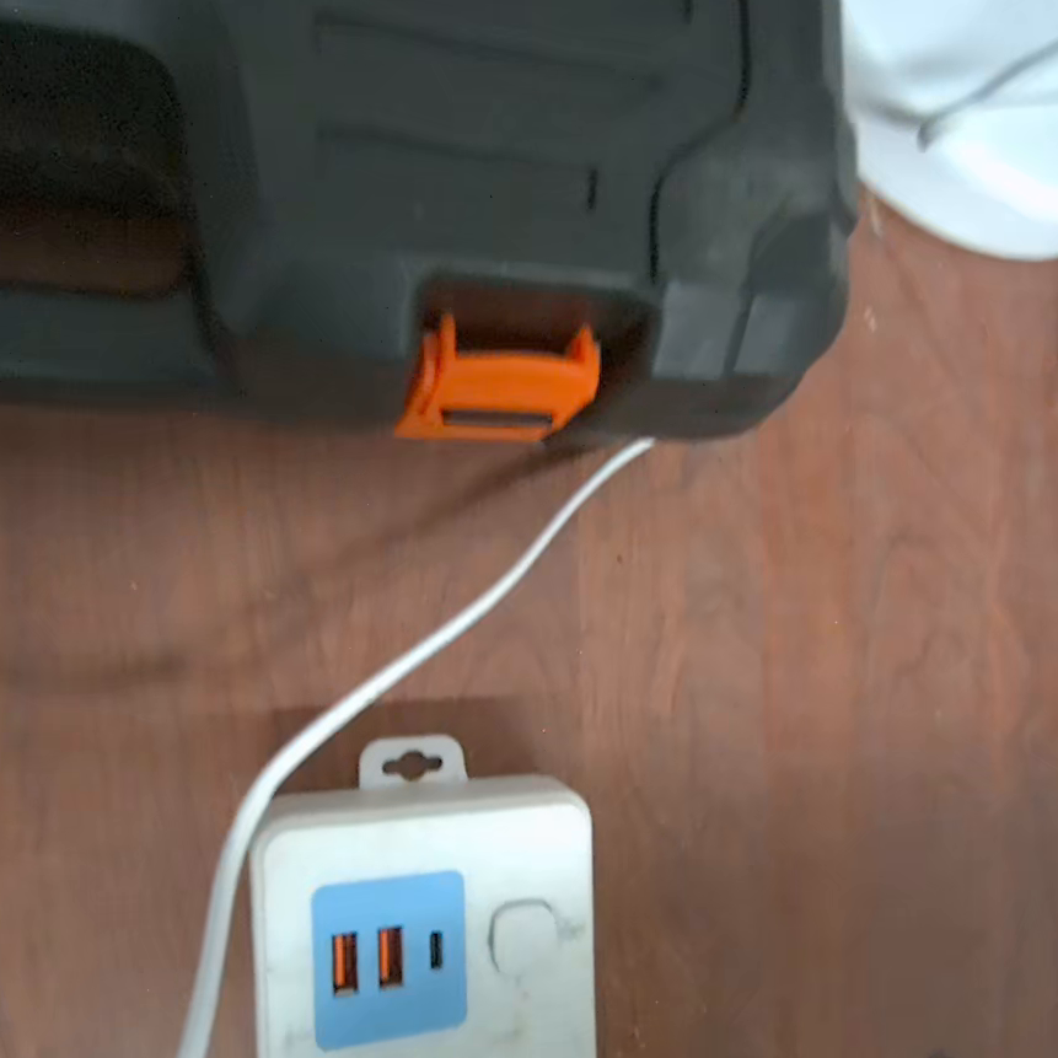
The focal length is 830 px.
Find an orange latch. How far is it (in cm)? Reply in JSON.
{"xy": [478, 397], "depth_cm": 15.0}
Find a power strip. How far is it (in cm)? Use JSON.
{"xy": [422, 884], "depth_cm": 18.7}
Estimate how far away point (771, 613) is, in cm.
24.0
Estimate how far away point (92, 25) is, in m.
0.119
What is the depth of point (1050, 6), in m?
0.231
